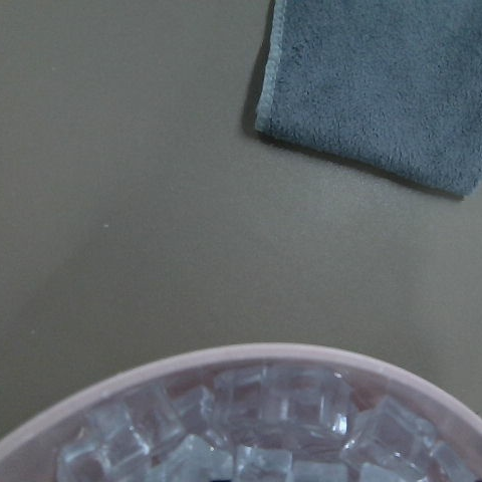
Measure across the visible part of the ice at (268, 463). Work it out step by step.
Real size ≈ 1.9 cm
Endpoints: (235, 463), (291, 463)
Size in the image = 291 − 235 = 56 px
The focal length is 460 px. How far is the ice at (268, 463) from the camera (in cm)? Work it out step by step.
Depth = focal length × real size / size in the image = 460 × 1.9 / 56 = 15.6 cm
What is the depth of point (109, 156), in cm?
21.2
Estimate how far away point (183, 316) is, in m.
0.21
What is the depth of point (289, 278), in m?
0.23
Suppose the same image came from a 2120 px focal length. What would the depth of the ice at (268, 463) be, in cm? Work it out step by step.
Depth = focal length × real size / size in the image = 2120 × 1.9 / 56 = 71.9 cm
